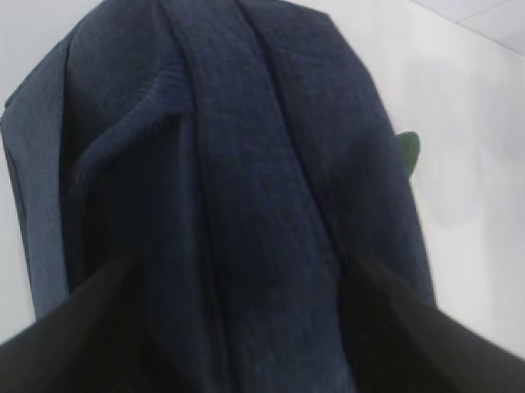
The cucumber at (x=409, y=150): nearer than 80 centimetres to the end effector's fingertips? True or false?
true

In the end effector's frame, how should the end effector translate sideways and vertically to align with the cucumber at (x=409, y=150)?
right 17.3 centimetres, down 8.1 centimetres

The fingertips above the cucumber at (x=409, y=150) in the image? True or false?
false

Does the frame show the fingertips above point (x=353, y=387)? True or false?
true

